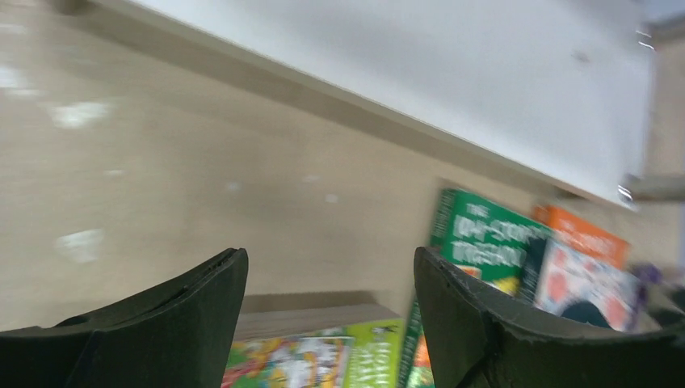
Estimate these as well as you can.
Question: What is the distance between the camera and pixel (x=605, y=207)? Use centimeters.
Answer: 44.1

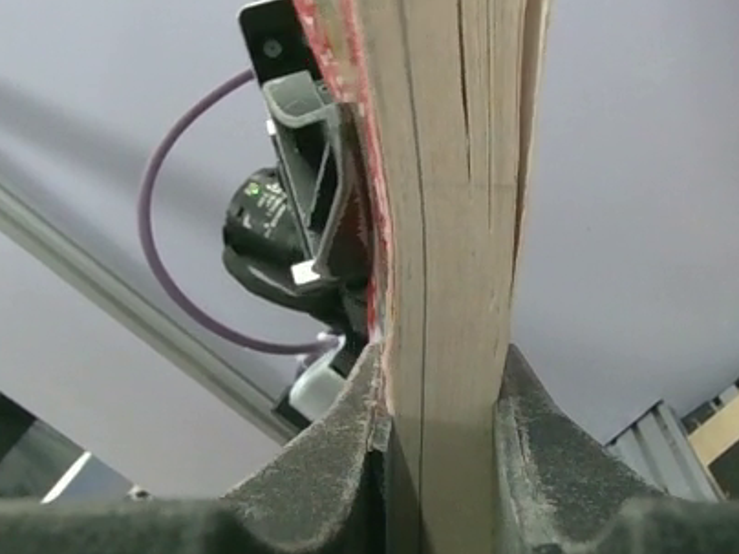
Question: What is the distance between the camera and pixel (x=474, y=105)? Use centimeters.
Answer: 9.3

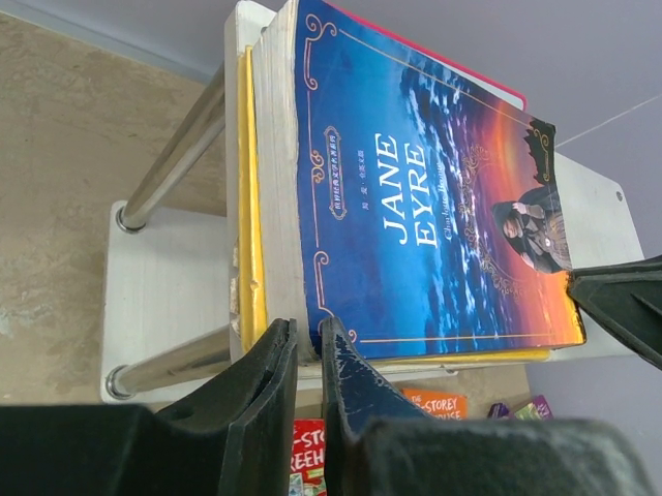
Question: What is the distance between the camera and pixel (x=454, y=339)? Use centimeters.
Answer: 19.5

